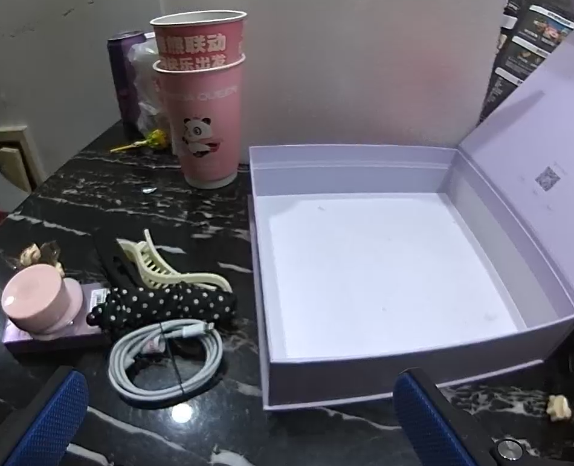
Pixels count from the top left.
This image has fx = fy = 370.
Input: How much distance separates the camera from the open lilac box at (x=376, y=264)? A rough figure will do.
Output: 30 cm
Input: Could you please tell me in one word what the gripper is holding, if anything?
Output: Nothing
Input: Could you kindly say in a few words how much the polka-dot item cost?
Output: Sorry, I can't tell.
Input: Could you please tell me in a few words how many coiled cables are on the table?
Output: Just one cable
